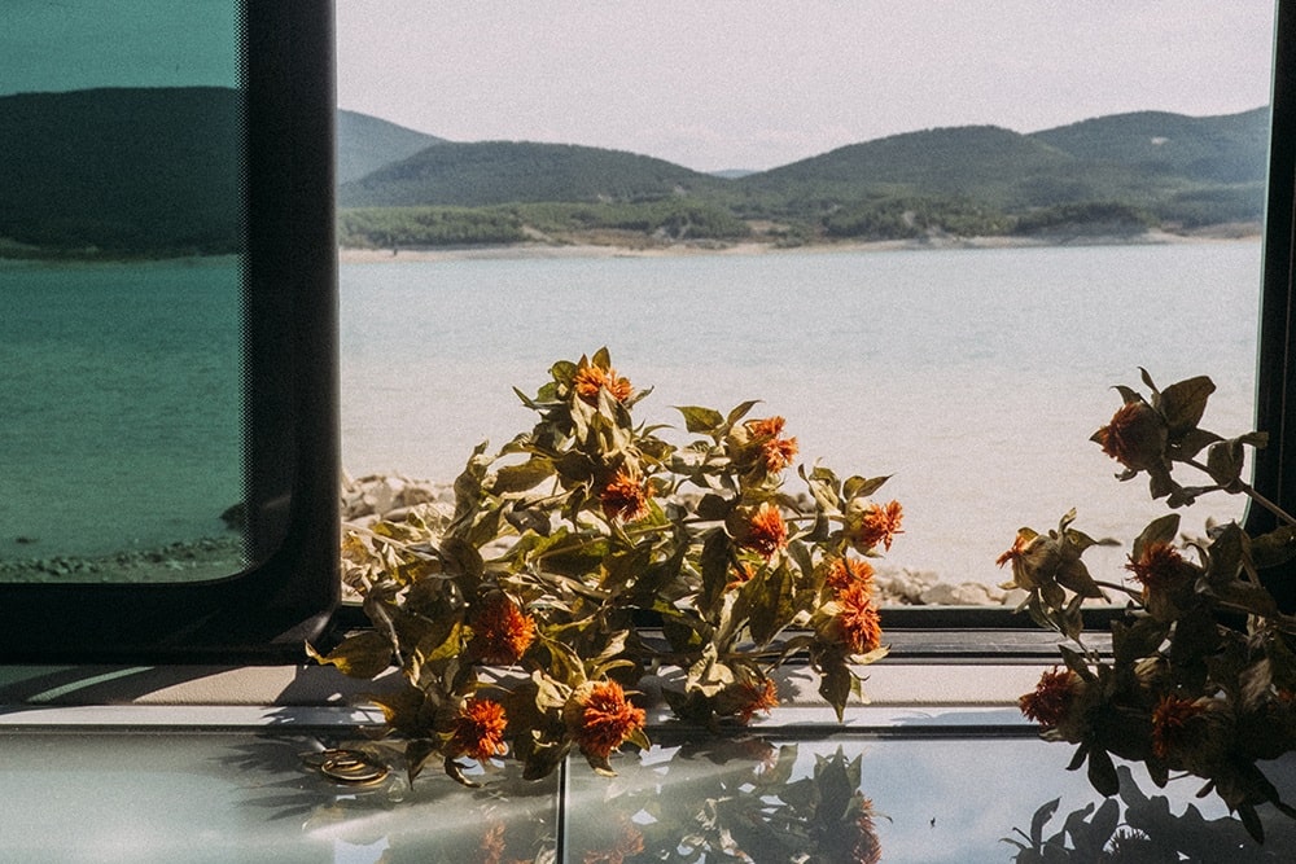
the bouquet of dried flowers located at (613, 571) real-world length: 10.6 in
